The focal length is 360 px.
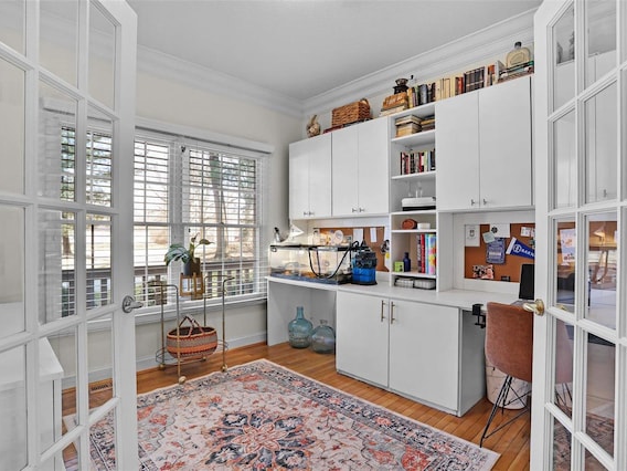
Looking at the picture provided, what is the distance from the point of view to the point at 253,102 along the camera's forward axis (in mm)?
3783

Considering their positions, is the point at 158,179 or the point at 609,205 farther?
the point at 158,179

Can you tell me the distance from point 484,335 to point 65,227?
259cm

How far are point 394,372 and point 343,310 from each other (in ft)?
2.03

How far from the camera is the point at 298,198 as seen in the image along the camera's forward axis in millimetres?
3864

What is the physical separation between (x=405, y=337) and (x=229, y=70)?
2796 mm

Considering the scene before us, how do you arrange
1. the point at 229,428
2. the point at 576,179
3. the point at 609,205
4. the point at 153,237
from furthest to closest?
1. the point at 153,237
2. the point at 229,428
3. the point at 576,179
4. the point at 609,205

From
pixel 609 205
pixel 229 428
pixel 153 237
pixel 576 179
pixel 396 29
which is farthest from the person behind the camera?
pixel 153 237

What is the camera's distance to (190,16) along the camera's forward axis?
2.54 m

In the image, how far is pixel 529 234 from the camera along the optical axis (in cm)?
255

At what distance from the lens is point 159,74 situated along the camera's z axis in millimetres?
3147

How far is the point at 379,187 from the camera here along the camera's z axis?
312 cm

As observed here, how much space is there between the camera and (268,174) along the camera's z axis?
393 cm

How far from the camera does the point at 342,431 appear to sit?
6.98 ft

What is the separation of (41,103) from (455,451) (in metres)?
2.29

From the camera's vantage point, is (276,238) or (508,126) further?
(276,238)

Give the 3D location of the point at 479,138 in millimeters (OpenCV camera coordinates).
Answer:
(1154, -671, 2520)

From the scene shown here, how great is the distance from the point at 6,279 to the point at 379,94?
3.31 m

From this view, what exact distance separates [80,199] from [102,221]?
4.8 inches

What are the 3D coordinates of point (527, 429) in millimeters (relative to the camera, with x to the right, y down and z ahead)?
(1271, 1152, 2156)

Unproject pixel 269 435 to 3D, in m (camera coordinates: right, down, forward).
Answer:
(-0.25, 1.15, 2.10)

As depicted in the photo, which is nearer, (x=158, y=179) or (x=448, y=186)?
(x=448, y=186)

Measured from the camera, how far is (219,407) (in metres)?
2.43
